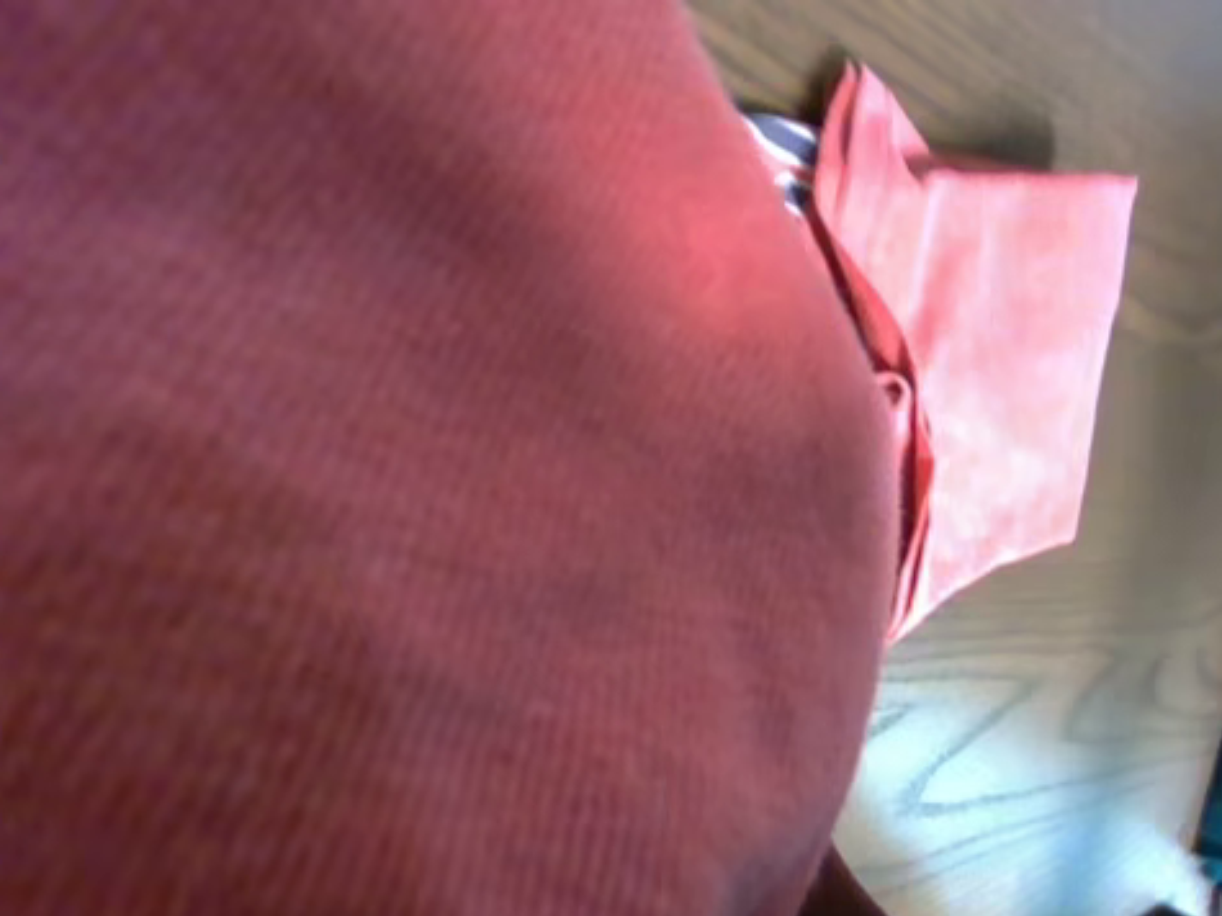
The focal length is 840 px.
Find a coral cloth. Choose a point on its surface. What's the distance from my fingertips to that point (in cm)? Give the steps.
Where the fingertips would meet: pixel (659, 760), depth ≈ 9.5 cm
Coral cloth: pixel (984, 248), depth ≈ 28.4 cm
Forward = object depth - fingertip depth = 28.4 - 9.5 = 18.9 cm
Right of the fingertips ≈ 10.8 cm
Down from the fingertips ≈ -10.7 cm
Total distance = √(forward² + right² + down²) = √(18.9² + 10.8² + (-10.7)²) = 24.3 cm
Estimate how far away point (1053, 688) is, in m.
0.444
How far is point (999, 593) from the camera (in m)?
0.395
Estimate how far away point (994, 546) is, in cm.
32.0
